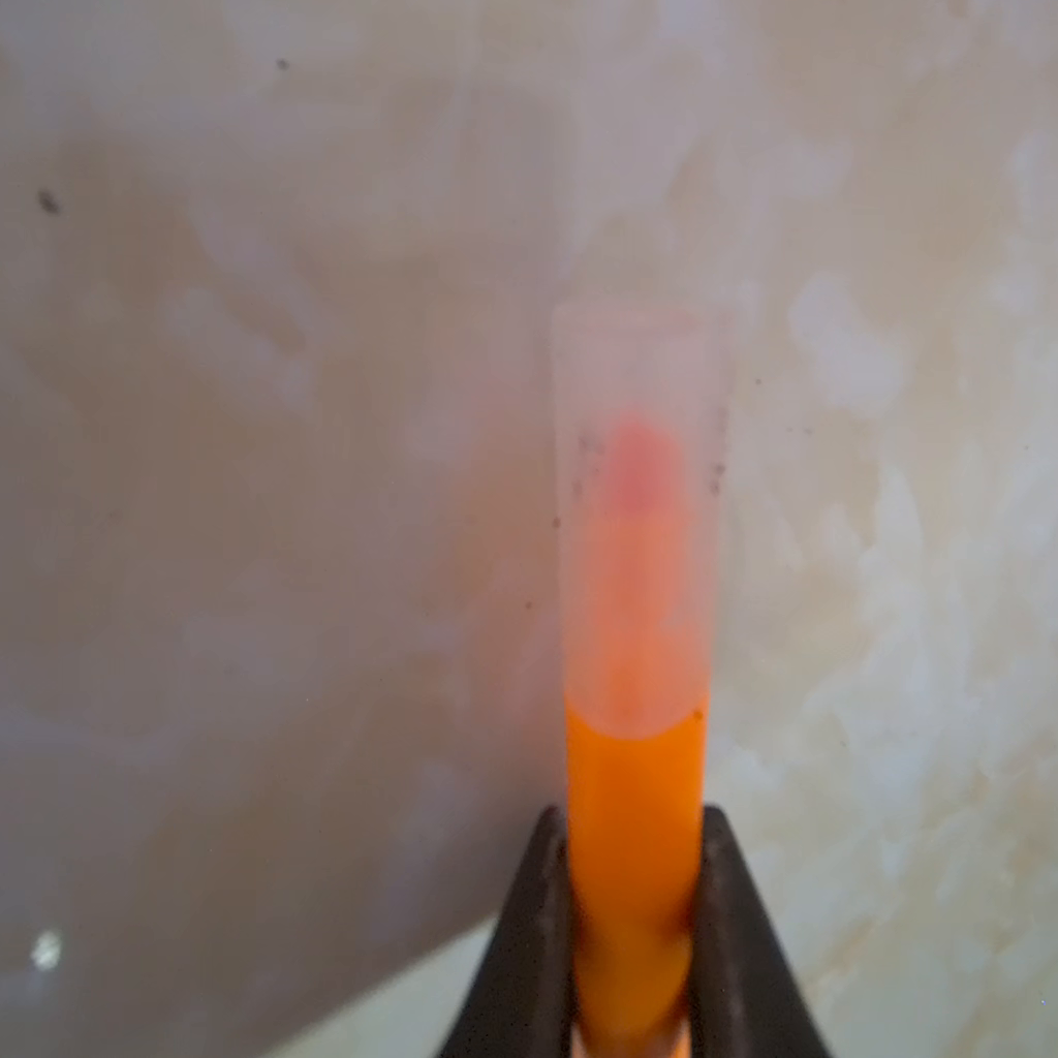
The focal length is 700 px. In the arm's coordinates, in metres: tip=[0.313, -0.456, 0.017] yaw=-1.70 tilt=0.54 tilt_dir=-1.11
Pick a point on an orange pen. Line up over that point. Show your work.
Orange pen: at (649, 853)
Spot straight below the gripper: (621, 852)
Offset right in the picture ≈ -0.004 m
Offset up in the picture ≈ 0.013 m
Picture right, in the arm's axes = (cos(yaw), sin(yaw)) = (cos(-1.70), sin(-1.70)) = (-0.129, -0.992)
Picture up, in the arm's axes = (-sin(yaw), cos(yaw)) = (0.992, -0.129)
Move = offset right * picture right + offset up * picture up = -0.004 * (-0.129, -0.992) + 0.013 * (0.992, -0.129) = (0.013, 0.002) m
New position = tip + move = (0.313, -0.456) + (0.013, 0.002) = (0.326, -0.454) m
Distance to move = sqrt(0.013^2 + 0.002^2) = 0.013 m
Lined up before moving (within 0.02 m)? 0.013 < 0.02, so yes
